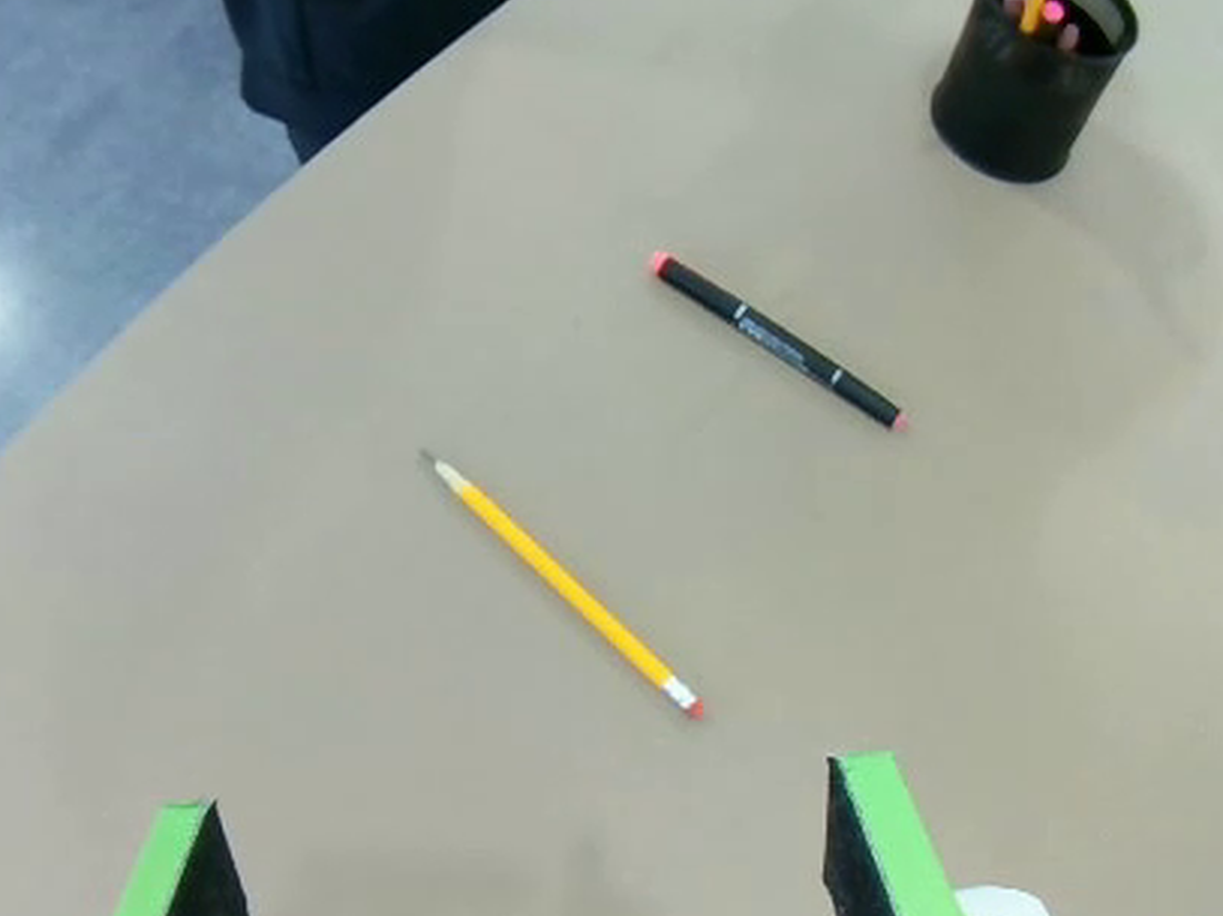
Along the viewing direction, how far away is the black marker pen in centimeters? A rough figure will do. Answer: approx. 47 centimeters
